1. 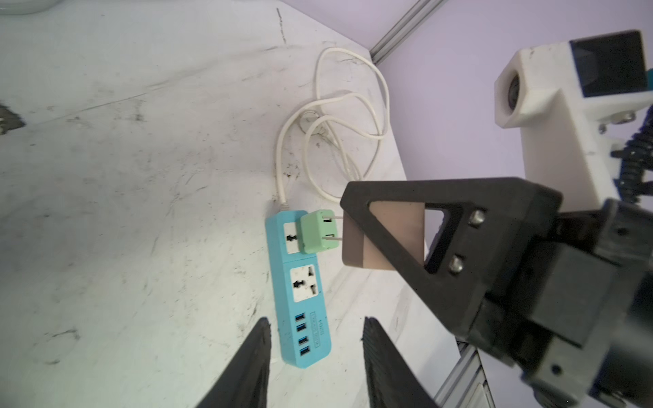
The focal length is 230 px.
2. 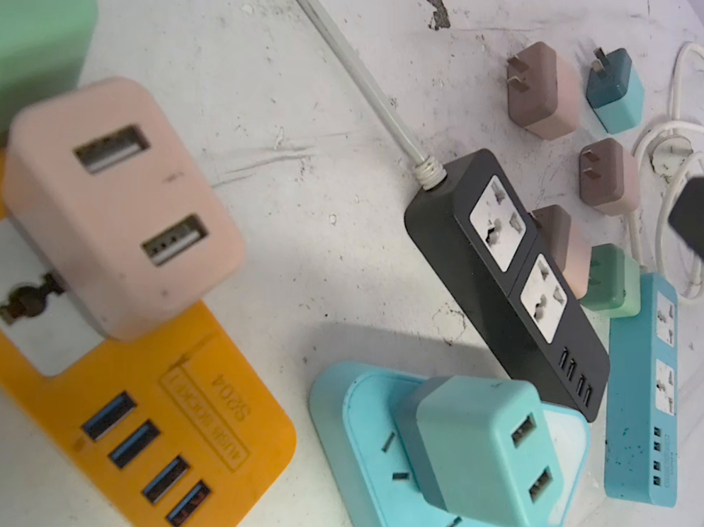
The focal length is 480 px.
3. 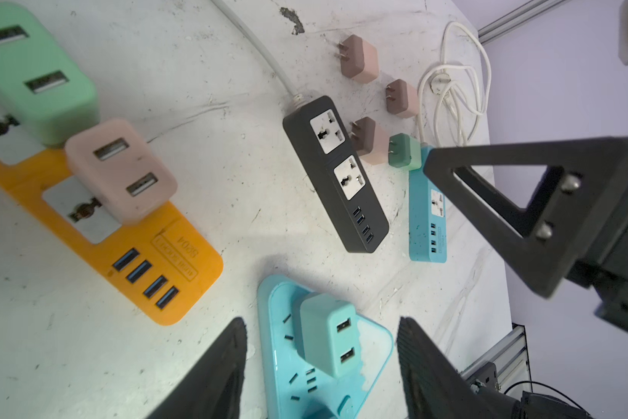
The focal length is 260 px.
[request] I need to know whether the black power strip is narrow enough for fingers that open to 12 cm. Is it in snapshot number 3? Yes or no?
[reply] yes
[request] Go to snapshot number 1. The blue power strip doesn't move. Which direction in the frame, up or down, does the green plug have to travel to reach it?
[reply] down
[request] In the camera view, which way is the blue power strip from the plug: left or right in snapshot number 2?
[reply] right
